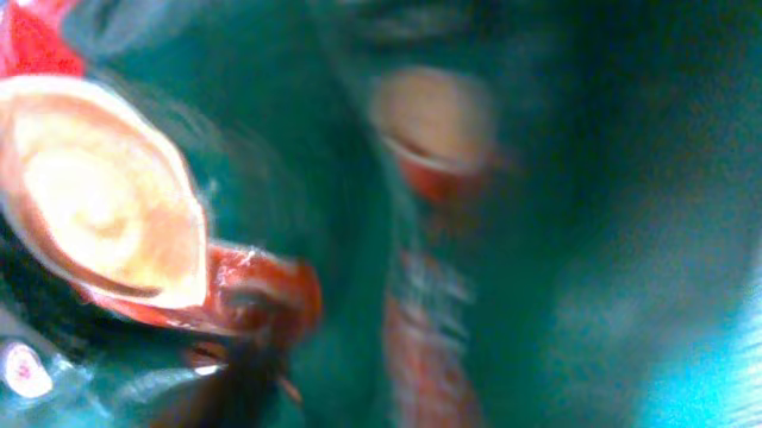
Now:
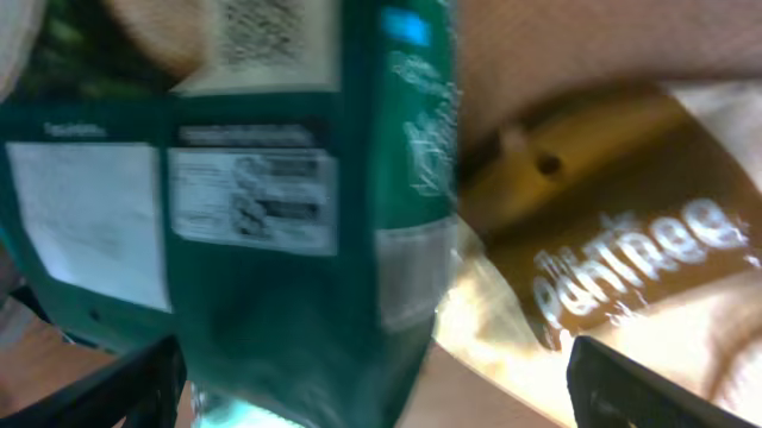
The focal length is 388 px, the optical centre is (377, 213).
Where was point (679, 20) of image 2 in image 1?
out of view
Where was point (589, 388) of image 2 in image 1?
on the gripper
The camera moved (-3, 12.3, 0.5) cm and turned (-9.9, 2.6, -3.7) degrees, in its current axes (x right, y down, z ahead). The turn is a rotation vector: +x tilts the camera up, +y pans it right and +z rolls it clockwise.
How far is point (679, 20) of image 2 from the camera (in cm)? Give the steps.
Match in image 1: out of view, so can't triangulate
Estimated depth ≈ 11.1 cm
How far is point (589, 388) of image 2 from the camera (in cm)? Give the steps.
Match in image 1: it moves with the camera, so can't triangulate
Estimated depth ≈ 8.6 cm
